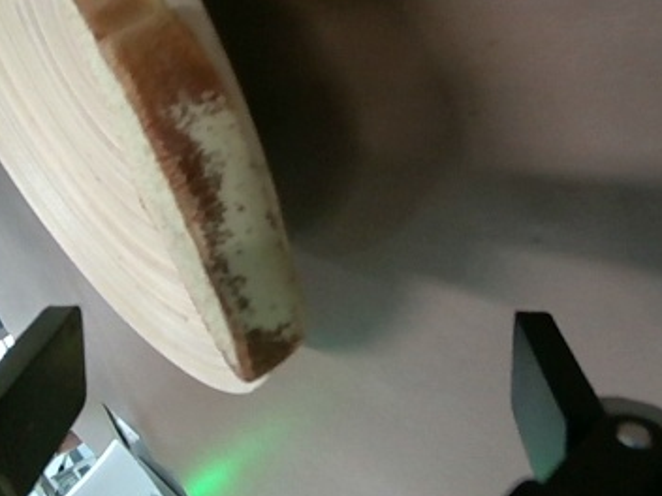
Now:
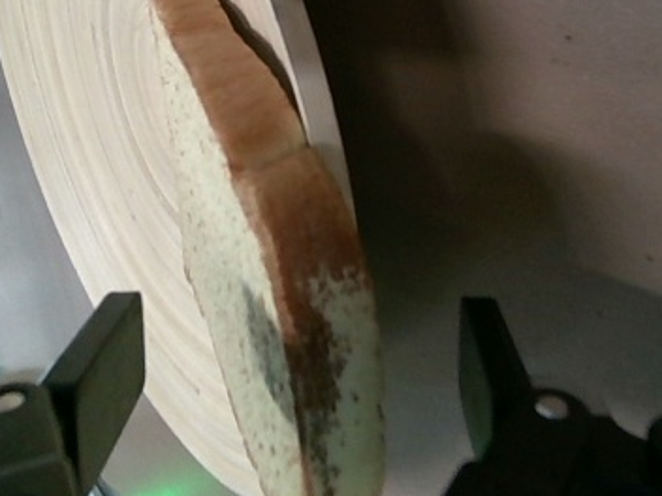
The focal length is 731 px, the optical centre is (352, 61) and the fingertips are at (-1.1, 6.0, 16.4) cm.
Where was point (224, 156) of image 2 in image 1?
[91, 32]
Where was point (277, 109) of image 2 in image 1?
out of view
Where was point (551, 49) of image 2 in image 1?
out of view
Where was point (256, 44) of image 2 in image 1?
out of view
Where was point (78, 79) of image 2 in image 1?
[18, 63]
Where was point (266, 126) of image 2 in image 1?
[126, 1]
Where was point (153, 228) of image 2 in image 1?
[114, 180]
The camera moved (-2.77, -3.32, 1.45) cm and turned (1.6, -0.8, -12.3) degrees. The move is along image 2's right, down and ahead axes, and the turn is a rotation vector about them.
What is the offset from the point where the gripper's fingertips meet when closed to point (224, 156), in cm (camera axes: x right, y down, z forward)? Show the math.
Same point in image 1: (91, 32)
Lens distortion: small
Corrected for the turn = (91, 32) rotated by (-1.6, 0.8, 12.3) degrees = (113, -1)
Parallax in y = -1 - 156 = -157 px
Pixels from centre = -1 - 61 = -62 px
Depth = (focal length * move down - pixels from centre * move ahead) / parallax = (731 * (-3.32) - (-62) * 1.45) / (-157) = (-2426.92 - (-89.9)) / (-157) = -2337.02 / (-157) = 14.9 cm
Right of the camera = (x - centre x) * depth / focal length = (224 - 352) * 14.9 / 731 = -2.6 cm
Down from the camera = (y - centre y) * depth / focal length = (156 - 61) * 14.9 / 731 = 1.9 cm
From the fingertips = (right, down, depth) - fingertips = (-2.6, 1.9, 14.9) - (-1.1, 6.0, 16.4) = (-1.5, -4.1, -1.5) cm
Between the fingers? no
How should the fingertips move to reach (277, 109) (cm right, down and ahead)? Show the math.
Same point in image 1: out of view, so can't triangulate
Depth by eye: about 15.7 cm
Right of the camera = (x - centre x) * depth / focal length = (277 - 352) * 15.7 / 731 = -1.6 cm
Down from the camera = (y - centre y) * depth / focal length = (109 - 61) * 15.7 / 731 = 1.0 cm
From the fingertips = (right, down, depth) - fingertips = (-1.6, 1.0, 15.7) - (-1.1, 6.0, 16.4) = (-0.5, -5.0, -0.7) cm
Between the fingers? no
